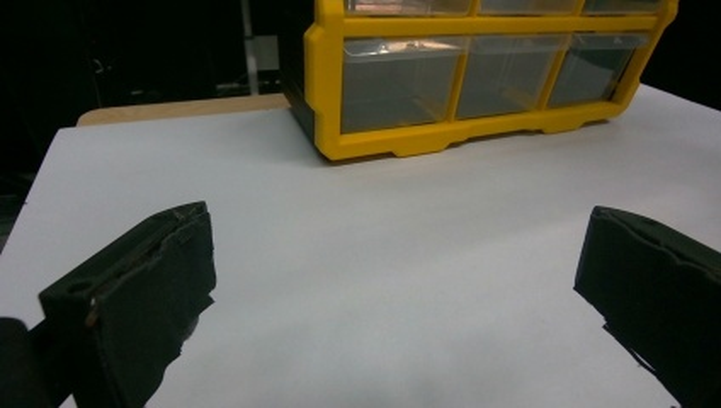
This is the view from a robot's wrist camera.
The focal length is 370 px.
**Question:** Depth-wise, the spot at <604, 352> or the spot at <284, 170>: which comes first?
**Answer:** the spot at <604, 352>

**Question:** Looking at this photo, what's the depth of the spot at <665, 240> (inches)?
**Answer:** ~2.8in

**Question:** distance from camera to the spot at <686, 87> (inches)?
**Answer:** ~43.4in

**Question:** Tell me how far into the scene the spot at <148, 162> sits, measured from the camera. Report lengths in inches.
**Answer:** ~12.8in

